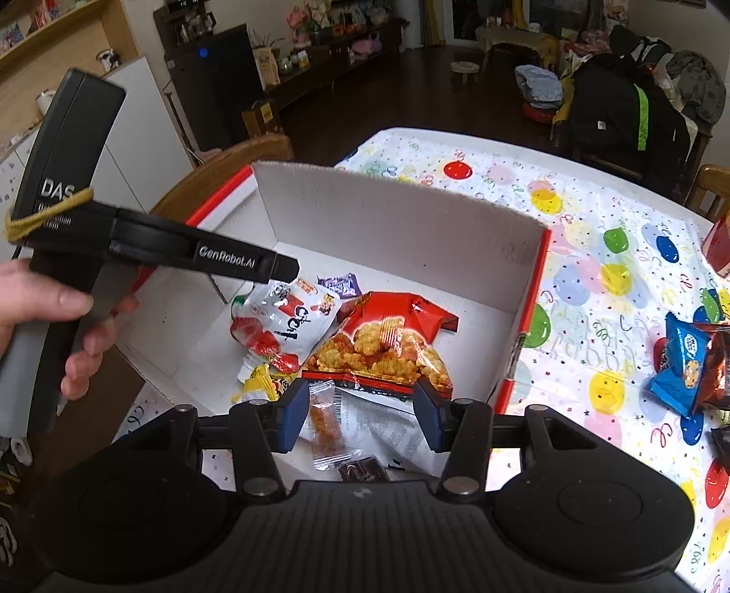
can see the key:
0
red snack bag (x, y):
(388, 338)
